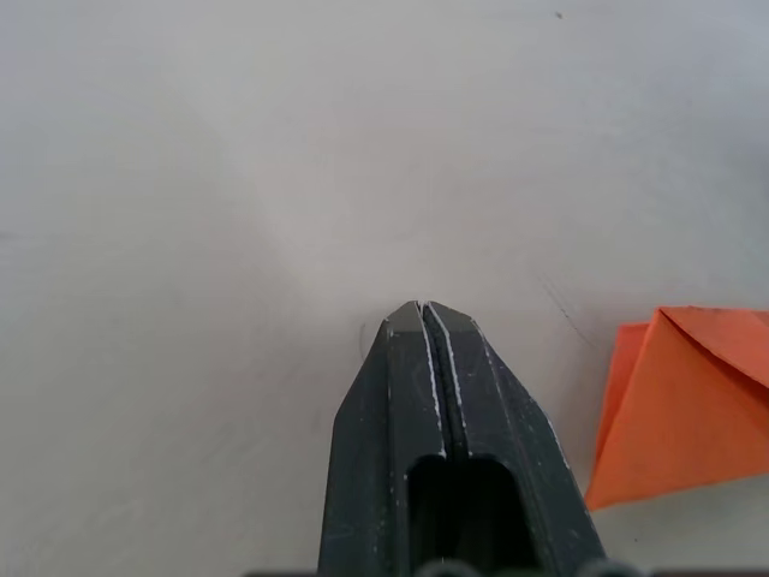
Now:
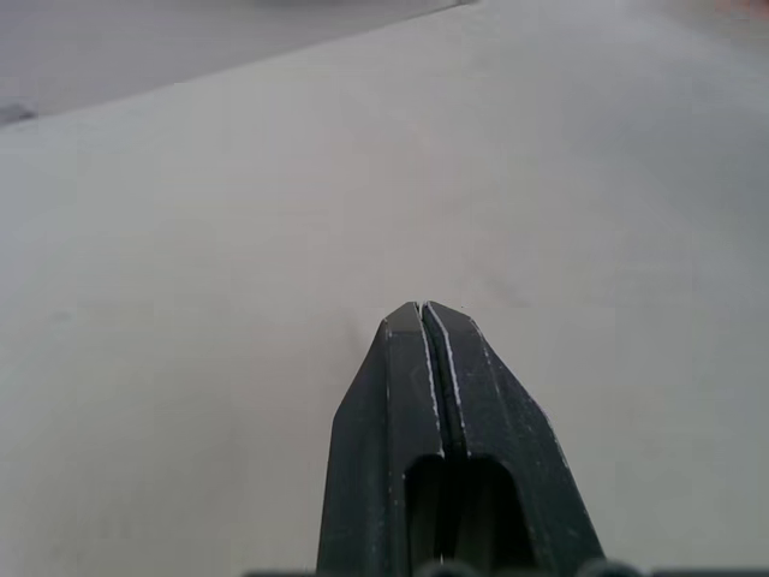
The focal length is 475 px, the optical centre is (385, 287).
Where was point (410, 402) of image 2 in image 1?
on the gripper
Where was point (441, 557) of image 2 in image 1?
on the gripper
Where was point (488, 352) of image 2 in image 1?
on the gripper
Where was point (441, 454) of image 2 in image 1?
on the gripper
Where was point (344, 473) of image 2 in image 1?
on the gripper
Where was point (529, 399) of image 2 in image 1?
on the gripper
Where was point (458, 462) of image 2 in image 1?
on the gripper
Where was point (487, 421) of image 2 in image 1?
on the gripper
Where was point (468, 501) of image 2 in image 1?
on the gripper
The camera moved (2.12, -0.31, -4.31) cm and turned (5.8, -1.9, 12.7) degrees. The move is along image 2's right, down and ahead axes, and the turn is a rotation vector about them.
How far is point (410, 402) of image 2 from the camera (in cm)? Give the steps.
Match in image 1: it moves with the camera, so can't triangulate
Estimated depth ≈ 6.4 cm
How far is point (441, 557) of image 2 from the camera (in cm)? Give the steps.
Match in image 1: it moves with the camera, so can't triangulate
Estimated depth ≈ 6.3 cm
